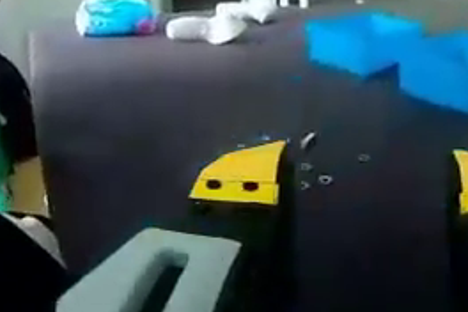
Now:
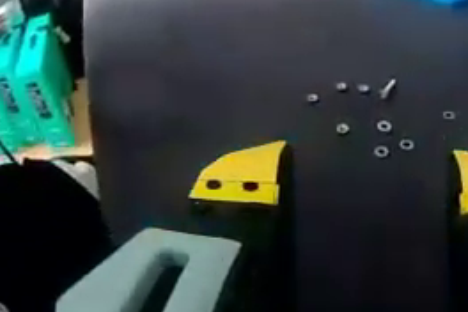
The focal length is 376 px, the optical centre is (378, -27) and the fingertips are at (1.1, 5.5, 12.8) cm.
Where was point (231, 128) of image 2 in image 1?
[174, 182]
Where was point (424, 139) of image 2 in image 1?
[342, 175]
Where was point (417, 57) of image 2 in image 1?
[334, 116]
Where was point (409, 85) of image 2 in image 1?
[327, 137]
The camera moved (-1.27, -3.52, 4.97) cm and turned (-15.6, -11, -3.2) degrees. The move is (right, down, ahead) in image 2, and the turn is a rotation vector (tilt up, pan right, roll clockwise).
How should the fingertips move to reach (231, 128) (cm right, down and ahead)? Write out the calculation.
Same point in image 1: (174, 182)
Lens distortion: too large to triangulate
Depth ≈ 23.4 cm
Right of the camera ≈ -10.4 cm
Down from the camera ≈ 10.9 cm
Offset = (right, down, depth) - fingertips = (-10.4, 10.9, 23.4) - (1.1, 5.5, 12.8) = (-11.5, 5.4, 10.6) cm
Between the fingers? no
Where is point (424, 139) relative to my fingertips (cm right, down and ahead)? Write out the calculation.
Same point in image 1: (342, 175)
Lens distortion: too large to triangulate
Depth ≈ 24.4 cm
Right of the camera ≈ 3.2 cm
Down from the camera ≈ 11.6 cm
Offset = (right, down, depth) - fingertips = (3.2, 11.6, 24.4) - (1.1, 5.5, 12.8) = (2.1, 6.1, 11.6) cm
Between the fingers? no
